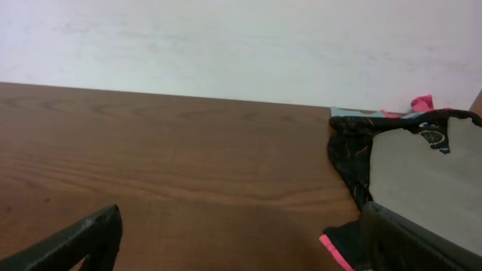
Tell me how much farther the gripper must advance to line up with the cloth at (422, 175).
about 9.0 in
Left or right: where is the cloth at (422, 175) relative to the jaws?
right
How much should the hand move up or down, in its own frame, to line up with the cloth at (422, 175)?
down: 5.2 in
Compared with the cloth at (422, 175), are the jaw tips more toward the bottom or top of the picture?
bottom
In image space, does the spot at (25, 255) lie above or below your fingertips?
below
